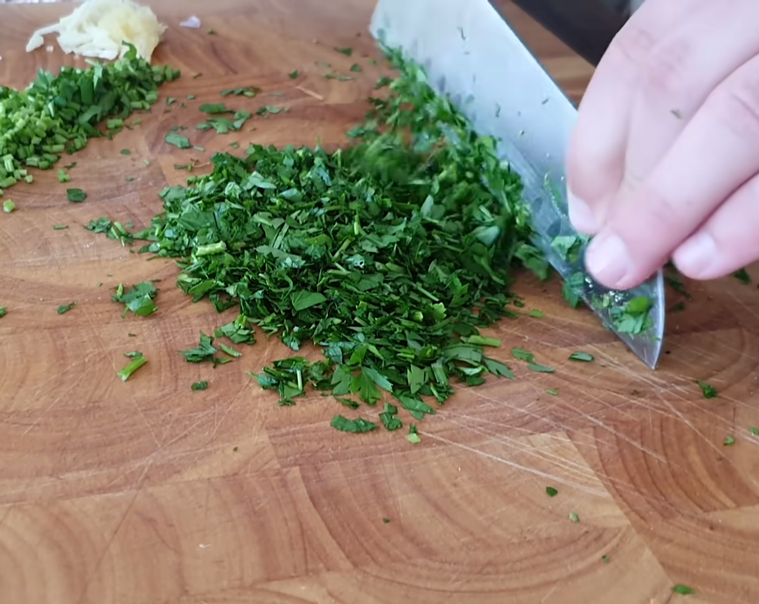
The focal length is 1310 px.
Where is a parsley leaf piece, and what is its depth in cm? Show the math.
Position in the image: (352, 425)
Edges: (329, 423), (377, 427)
Size in pixels = √((377 - 329)² + (427 - 423)²) = 48 px
Real size ≈ 1.3 cm
Depth = focal length × real size / size in pixels = 1310 × 1.3 / 48 = 35.5 cm
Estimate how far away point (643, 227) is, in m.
0.294
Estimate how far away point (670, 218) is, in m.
0.288
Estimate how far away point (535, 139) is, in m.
0.428
